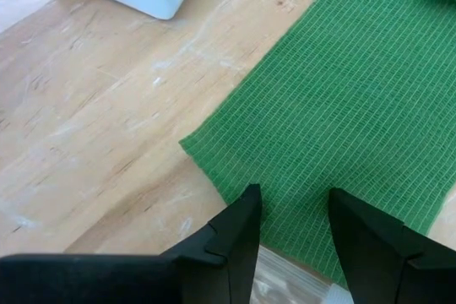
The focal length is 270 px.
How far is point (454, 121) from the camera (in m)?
0.113
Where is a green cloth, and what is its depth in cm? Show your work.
Pixel: (361, 113)
Edges: (288, 31), (450, 186)
Size in the image = √((450 - 288)² + (186 - 31)²) = 224 px
True size ≈ 9.7 cm
Depth = focal length · true size / size in the image = 270 · 9.7 / 224 = 11.7 cm
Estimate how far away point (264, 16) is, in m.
0.133
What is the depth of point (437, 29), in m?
0.126
